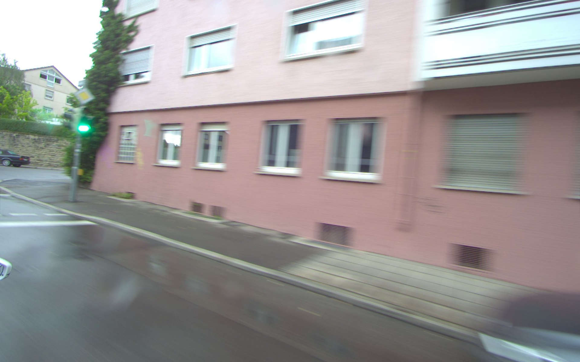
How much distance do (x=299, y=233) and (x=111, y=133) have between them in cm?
1009

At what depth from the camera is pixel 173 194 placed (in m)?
10.8

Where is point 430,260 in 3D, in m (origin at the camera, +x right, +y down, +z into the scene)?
(3.01, 1.49, 6.45)

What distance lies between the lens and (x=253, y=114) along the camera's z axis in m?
9.15

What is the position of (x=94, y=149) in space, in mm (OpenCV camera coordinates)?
(-8841, -1722, 13356)

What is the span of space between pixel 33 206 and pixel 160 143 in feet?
14.2

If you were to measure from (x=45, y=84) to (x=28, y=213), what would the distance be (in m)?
59.9

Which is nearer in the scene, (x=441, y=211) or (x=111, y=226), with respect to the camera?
(x=441, y=211)

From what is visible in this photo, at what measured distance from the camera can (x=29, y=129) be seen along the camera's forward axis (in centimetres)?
2890

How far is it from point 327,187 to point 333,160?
71 centimetres

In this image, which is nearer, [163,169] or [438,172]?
[438,172]

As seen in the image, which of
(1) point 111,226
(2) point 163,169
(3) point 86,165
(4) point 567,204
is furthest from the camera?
(3) point 86,165

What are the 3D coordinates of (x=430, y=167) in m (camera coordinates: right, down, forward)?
(3.07, -0.45, 6.58)

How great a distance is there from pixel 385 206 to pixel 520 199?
2.54 metres

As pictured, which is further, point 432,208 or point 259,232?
point 259,232

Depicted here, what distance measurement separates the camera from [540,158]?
5.61 m

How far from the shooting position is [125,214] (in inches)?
360

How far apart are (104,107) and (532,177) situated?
14.8 m

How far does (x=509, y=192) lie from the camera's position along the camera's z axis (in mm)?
5826

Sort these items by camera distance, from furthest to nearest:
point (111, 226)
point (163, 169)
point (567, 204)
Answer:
point (163, 169), point (111, 226), point (567, 204)

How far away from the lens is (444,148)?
6.45 metres

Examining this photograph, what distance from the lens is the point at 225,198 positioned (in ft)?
31.2

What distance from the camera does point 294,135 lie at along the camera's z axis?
11650 mm
